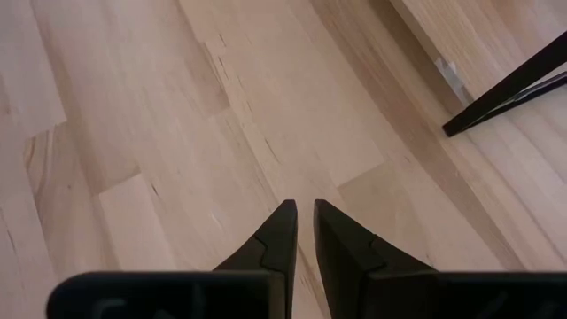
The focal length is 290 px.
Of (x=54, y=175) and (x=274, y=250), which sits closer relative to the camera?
(x=274, y=250)

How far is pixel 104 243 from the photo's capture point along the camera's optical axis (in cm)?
22.7

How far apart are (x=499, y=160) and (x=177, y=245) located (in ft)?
0.861

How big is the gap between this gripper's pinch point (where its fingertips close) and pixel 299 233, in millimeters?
118

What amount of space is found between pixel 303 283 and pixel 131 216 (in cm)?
14.6

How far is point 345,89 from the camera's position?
249mm

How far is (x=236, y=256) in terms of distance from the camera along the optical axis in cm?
6.4

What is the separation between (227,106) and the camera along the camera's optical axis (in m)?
0.251

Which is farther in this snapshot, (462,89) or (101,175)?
(101,175)

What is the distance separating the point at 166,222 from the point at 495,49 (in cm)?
27.8

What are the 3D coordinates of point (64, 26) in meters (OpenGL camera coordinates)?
(-0.217, 0.135, -0.284)

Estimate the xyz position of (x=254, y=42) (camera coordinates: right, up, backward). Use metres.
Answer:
(-0.025, 0.111, -0.266)

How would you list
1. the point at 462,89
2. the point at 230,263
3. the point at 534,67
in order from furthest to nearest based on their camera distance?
the point at 462,89
the point at 534,67
the point at 230,263

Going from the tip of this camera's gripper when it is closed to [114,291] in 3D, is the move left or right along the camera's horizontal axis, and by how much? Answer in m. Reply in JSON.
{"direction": "left", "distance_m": 0.030}

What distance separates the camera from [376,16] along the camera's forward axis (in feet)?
0.872

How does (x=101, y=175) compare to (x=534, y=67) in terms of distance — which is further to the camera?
(x=101, y=175)

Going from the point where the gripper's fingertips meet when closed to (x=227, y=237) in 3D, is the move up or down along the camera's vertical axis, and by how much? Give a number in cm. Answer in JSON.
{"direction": "down", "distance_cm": 4.1}

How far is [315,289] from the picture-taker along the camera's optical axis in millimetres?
210

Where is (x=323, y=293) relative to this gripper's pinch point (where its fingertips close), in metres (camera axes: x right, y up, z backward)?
(0.020, -0.078, -0.100)

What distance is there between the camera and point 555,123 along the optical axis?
0.758 ft

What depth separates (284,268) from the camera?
60mm

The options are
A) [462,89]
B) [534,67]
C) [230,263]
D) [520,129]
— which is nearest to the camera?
[230,263]

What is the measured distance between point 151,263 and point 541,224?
29.8 centimetres

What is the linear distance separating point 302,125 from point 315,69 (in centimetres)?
5.4

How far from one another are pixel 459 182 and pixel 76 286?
0.823 feet

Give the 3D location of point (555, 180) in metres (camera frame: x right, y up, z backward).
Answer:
(0.212, -0.015, -0.220)

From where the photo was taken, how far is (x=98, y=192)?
0.781ft
